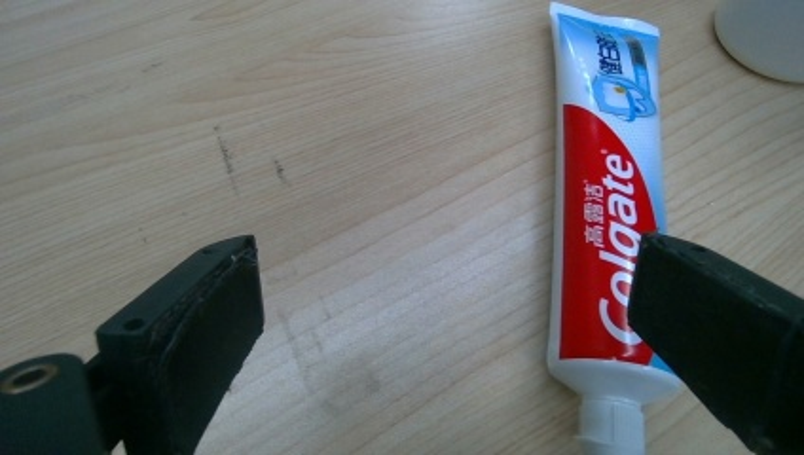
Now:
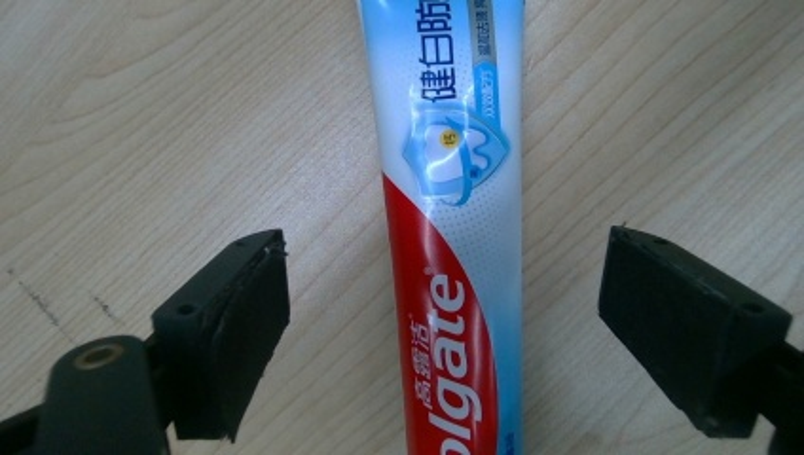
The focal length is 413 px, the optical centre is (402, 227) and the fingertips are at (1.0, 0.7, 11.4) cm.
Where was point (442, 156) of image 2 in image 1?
[615, 96]
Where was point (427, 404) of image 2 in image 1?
[598, 244]
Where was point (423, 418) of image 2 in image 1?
[593, 256]
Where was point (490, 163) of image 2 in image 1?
[646, 110]
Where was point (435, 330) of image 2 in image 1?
[609, 188]
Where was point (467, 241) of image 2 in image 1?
[634, 142]
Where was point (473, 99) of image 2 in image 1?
[633, 78]
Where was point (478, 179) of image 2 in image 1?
[639, 114]
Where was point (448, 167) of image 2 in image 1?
[619, 101]
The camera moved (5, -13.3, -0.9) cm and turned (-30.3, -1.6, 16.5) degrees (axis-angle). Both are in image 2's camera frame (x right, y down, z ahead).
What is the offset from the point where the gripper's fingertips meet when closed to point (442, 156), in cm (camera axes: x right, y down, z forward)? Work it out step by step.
Match in image 1: (615, 96)
Lens distortion: small
With the camera's turn undone = (615, 96) rotated by (30.3, 1.6, -16.5) degrees = (628, -339)
Parallax in y = -339 − 156 = -495 px
Pixels from centre = -339 − 227 = -566 px
Depth = (focal length × move down − pixels from centre × move ahead) ÷ parallax = (413 × (-13.3) − (-566) × (-0.9)) ÷ (-495) = (-5492.9 − 509.4) ÷ (-495) = -6002.3 ÷ (-495) = 12.1 cm
Right of the camera = (x − centre x) × depth ÷ focal length = (442 − 402) × 12.1 ÷ 413 = 1.2 cm
Down from the camera = (y − centre y) × depth ÷ focal length = (156 − 227) × 12.1 ÷ 413 = -2.1 cm
From the fingertips = (right, down, depth) − fingertips = (1.2, -2.1, 12.1) − (1.0, 0.7, 11.4) = (0.2, -2.8, 0.7) cm
If I closed now, would that point be between the fingertips? no
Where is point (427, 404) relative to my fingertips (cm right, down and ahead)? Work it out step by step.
Match in image 1: (598, 244)
Lens distortion: small
With the camera's turn undone = (598, 244) rotated by (30.3, 1.6, -16.5) degrees = (609, -65)
Parallax in y = -65 − 404 = -469 px
Pixels from centre = -65 − 227 = -292 px
Depth = (focal length × move down − pixels from centre × move ahead) ÷ parallax = (413 × (-13.3) − (-292) × (-0.9)) ÷ (-469) = (-5492.9 − 262.8) ÷ (-469) = -5755.7 ÷ (-469) = 12.3 cm
Right of the camera = (x − centre x) × depth ÷ focal length = (427 − 402) × 12.3 ÷ 413 = 0.7 cm
Down from the camera = (y − centre y) × depth ÷ focal length = (404 − 227) × 12.3 ÷ 413 = 5.3 cm
From the fingertips = (right, down, depth) − fingertips = (0.7, 5.3, 12.3) − (1.0, 0.7, 11.4) = (-0.3, 4.6, 0.9) cm
If I closed now, would that point be between the fingertips? no
